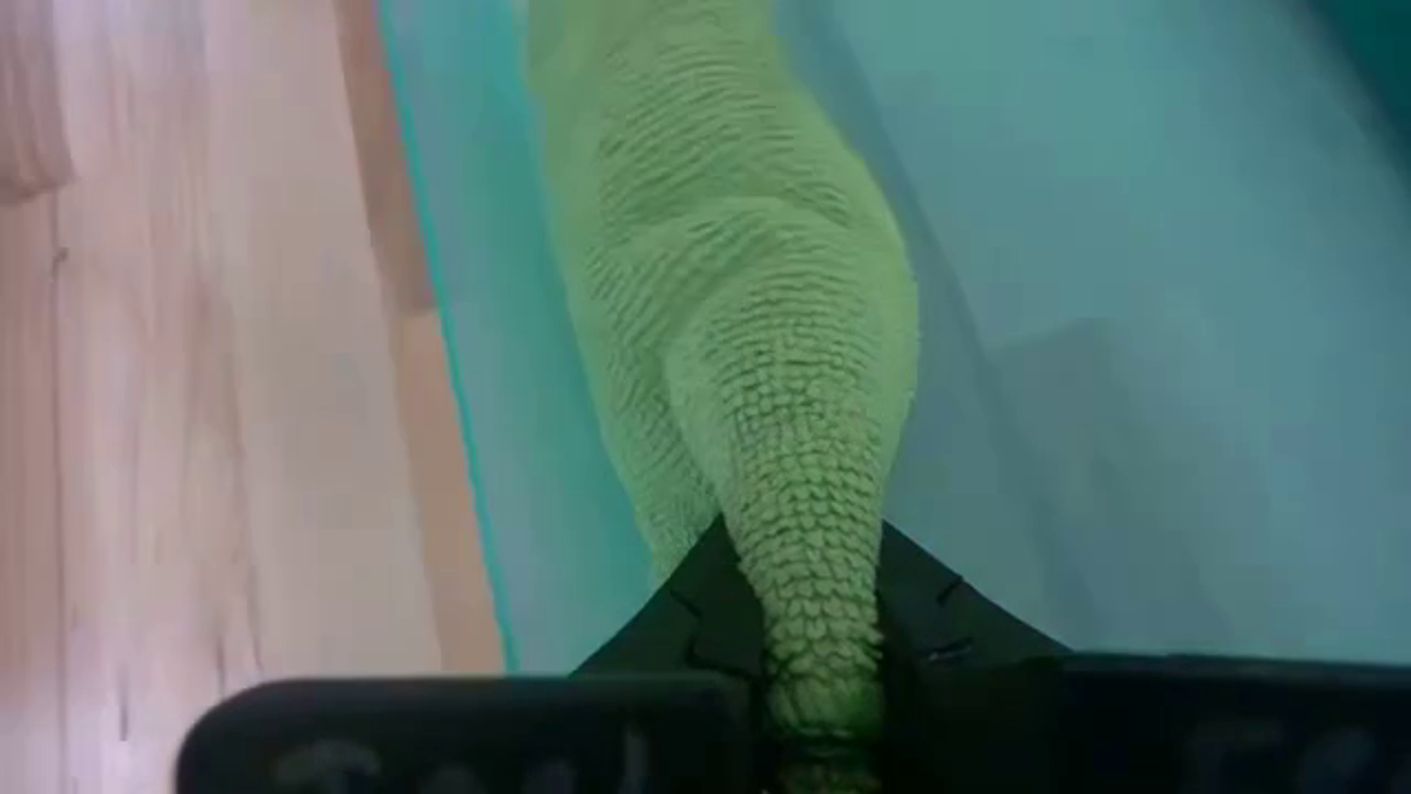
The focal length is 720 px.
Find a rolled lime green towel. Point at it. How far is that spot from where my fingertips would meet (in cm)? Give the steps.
Where the fingertips would meet: at (776, 522), depth ≈ 10.9 cm
Rolled lime green towel: at (739, 331), depth ≈ 8.8 cm
Ahead = object depth − fingertip depth = 8.8 − 10.9 = -2.1 cm
Right of the fingertips ≈ -0.7 cm
Down from the fingertips ≈ -2.7 cm
Straight-line distance = √(ahead² + right² + down²) = √((-2.1)² + (-0.7)² + (-2.7)²) = 3.5 cm
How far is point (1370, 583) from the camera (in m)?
0.13
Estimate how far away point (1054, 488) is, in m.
0.14
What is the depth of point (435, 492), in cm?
16.7
